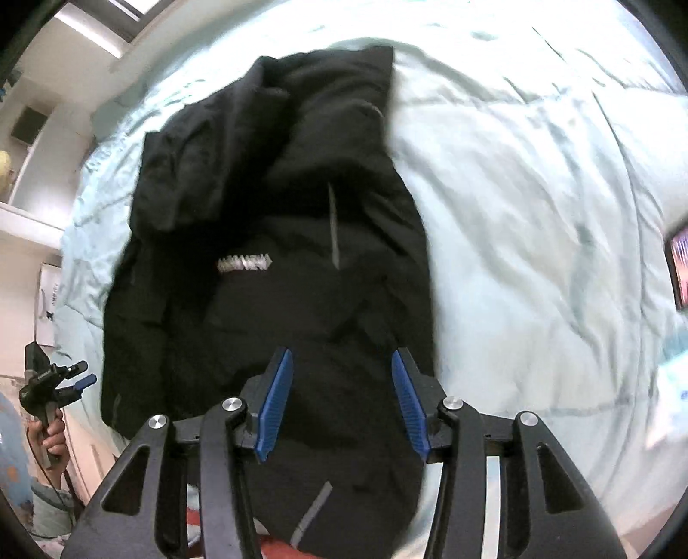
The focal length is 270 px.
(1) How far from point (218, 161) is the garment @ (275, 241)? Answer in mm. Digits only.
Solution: 102
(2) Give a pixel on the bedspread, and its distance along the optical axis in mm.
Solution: (537, 215), 159 mm
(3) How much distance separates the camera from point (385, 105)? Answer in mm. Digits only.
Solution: 229
